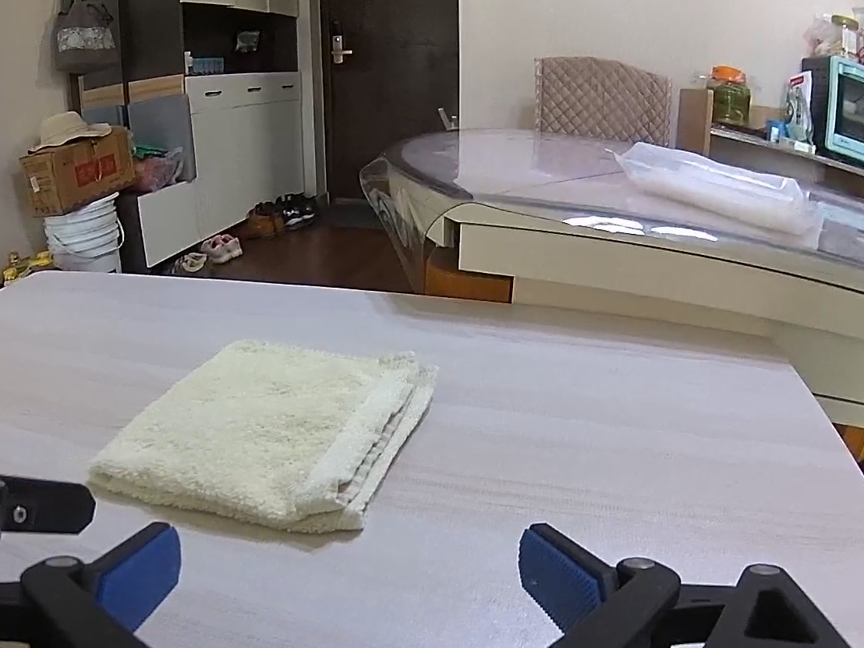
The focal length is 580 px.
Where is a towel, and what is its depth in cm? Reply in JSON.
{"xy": [277, 436], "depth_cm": 27.6}
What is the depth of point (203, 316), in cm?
46.6
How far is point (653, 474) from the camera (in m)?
0.27
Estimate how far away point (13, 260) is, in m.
1.82
